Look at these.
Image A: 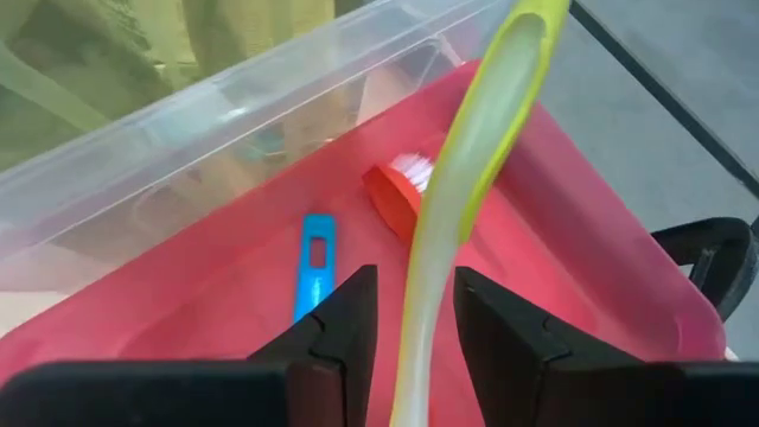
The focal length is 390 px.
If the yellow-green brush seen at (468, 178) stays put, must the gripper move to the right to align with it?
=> Yes.
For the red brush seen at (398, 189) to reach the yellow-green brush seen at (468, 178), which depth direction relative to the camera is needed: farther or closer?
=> Closer.
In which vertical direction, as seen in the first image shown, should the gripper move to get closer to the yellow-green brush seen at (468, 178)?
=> Up.
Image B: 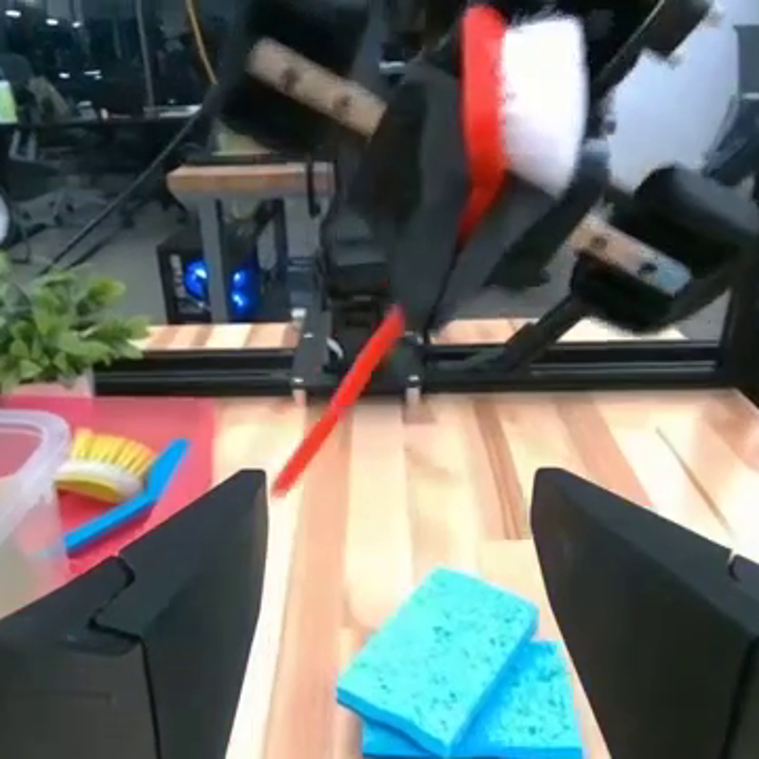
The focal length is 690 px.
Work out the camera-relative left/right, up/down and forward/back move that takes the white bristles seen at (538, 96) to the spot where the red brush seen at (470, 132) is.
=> 1.8 cm left, 0.8 cm down, 0.4 cm forward.
